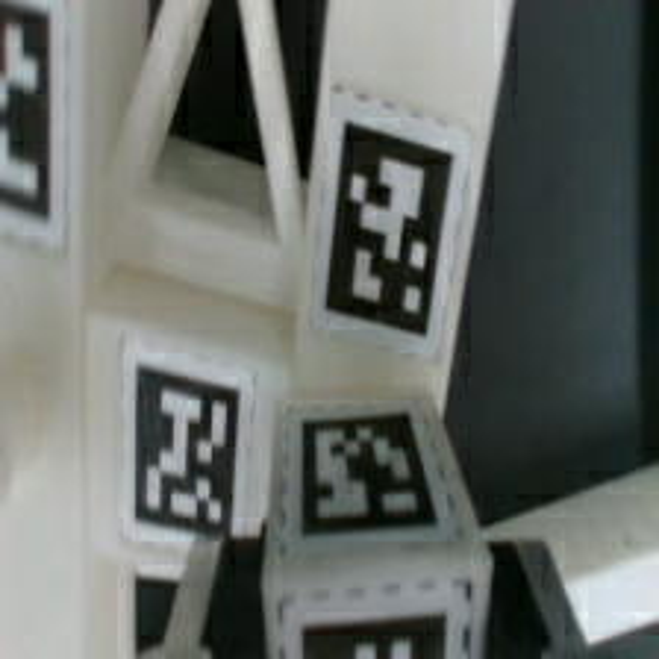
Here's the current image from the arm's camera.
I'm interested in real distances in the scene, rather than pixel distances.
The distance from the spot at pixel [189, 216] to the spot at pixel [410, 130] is 4 centimeters.
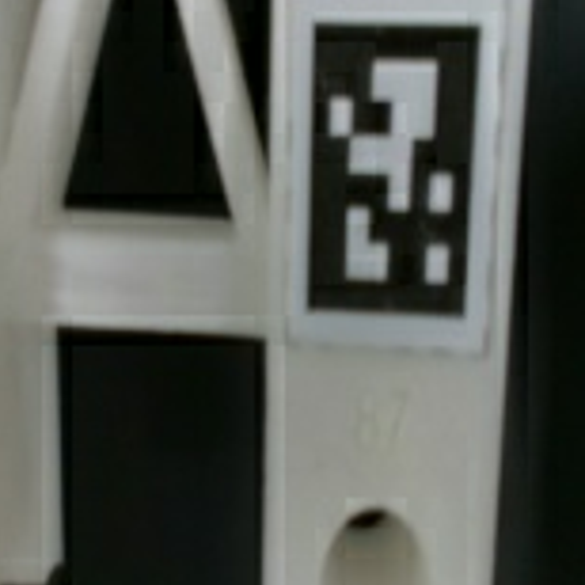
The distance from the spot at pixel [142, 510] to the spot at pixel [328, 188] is 6 centimeters.
